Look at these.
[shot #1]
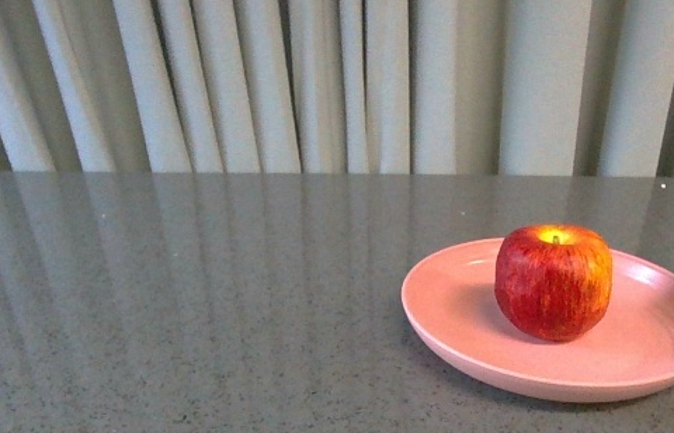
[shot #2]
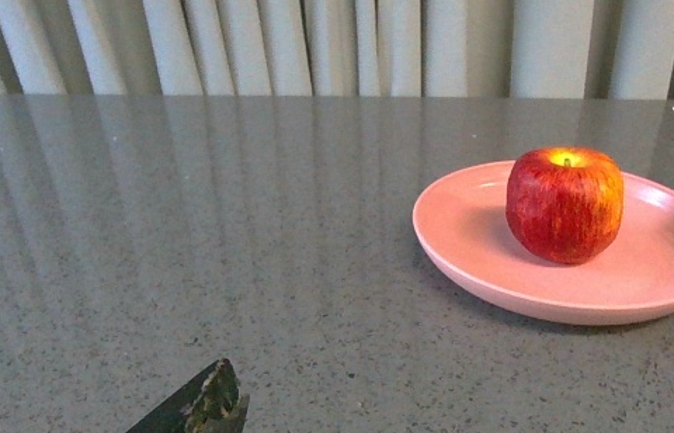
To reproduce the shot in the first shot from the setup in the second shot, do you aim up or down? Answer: up
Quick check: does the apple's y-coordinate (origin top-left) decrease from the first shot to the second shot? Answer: yes
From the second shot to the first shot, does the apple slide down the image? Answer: yes
